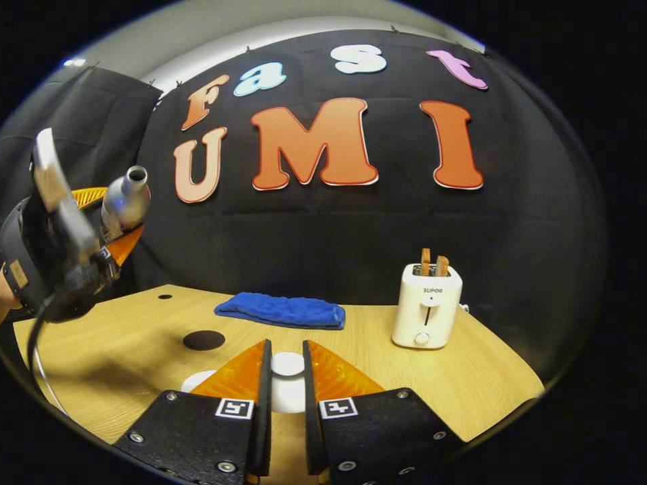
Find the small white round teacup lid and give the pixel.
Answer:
(287, 364)

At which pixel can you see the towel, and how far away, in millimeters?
[280, 310], 618 millimeters

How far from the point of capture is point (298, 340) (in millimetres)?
479

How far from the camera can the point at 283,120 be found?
1.898ft

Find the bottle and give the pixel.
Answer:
[126,199]

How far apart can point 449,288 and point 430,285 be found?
0.043 meters

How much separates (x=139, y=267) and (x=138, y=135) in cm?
84.6

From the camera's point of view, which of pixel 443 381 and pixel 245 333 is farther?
pixel 245 333

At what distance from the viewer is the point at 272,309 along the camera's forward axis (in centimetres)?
61.8

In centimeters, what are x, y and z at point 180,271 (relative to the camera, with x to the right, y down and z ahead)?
(-61.3, 13.4, 80.8)

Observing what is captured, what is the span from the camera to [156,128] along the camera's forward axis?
0.721 meters

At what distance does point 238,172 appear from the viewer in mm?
655

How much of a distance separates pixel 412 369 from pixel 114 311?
3.108ft

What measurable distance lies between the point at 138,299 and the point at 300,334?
728mm

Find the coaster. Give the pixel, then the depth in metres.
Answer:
(203, 340), 0.436 metres

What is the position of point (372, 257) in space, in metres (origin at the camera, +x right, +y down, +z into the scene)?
(0.142, 0.046, 0.627)

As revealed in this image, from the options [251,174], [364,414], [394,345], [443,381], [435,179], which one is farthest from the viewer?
[251,174]

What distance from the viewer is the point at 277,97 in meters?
0.572

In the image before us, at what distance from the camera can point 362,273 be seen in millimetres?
643

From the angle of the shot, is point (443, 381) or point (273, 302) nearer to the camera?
point (443, 381)

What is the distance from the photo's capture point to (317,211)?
2.058 ft

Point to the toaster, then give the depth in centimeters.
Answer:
(428,306), 38.0 centimeters
